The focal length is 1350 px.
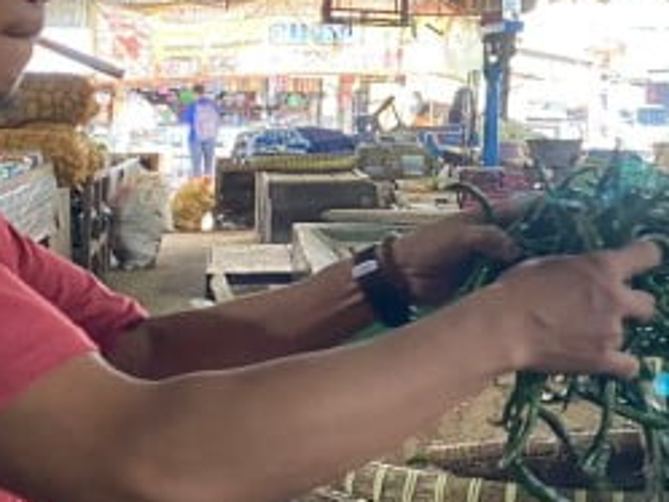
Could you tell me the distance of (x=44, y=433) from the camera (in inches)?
42.5

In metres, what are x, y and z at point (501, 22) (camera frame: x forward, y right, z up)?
(8.67, 1.07, 1.46)

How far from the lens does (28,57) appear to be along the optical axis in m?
1.39

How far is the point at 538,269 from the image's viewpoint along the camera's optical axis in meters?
1.25

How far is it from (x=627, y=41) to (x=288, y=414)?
2549 cm

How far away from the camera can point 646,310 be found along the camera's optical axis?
1.28 m

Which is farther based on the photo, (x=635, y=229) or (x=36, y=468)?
(x=635, y=229)

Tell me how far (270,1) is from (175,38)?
1.39 metres

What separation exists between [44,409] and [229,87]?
1999 cm

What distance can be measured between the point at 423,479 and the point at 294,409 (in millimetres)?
1323

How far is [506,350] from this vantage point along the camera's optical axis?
121 centimetres

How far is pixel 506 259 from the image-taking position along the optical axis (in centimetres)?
170

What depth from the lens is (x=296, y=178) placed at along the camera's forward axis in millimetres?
10434

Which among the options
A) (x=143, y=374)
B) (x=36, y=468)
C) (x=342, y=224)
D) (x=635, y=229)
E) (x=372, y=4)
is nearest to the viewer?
(x=36, y=468)

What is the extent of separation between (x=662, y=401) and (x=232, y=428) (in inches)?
25.2

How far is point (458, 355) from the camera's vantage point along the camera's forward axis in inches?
46.7

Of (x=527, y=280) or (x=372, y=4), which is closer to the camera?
(x=527, y=280)

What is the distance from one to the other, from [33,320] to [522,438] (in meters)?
0.66

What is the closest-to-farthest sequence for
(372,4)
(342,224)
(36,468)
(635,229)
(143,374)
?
(36,468) < (635,229) < (143,374) < (342,224) < (372,4)

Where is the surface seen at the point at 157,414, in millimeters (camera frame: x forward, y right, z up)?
(1095, -133, -128)

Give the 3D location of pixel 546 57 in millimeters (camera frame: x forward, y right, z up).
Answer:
(22094, 3471, 3184)

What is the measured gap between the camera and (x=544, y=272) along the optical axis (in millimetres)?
1251
